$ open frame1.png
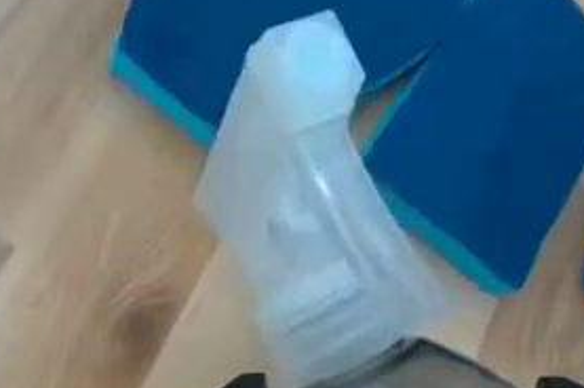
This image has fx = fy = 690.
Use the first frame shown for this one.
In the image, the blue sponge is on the right.
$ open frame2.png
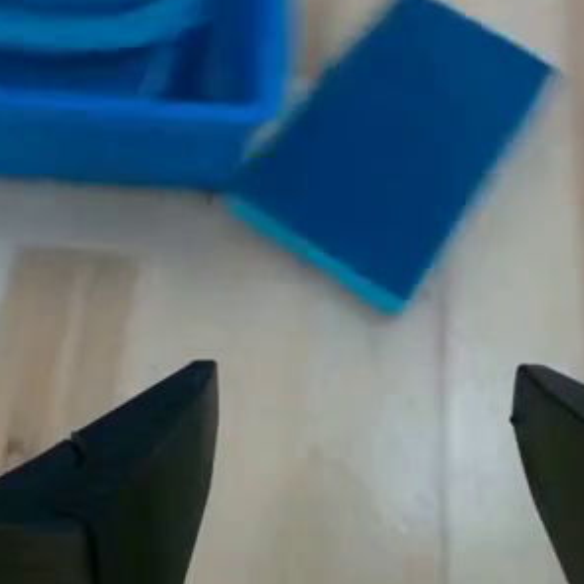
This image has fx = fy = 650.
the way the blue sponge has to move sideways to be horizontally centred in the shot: left.
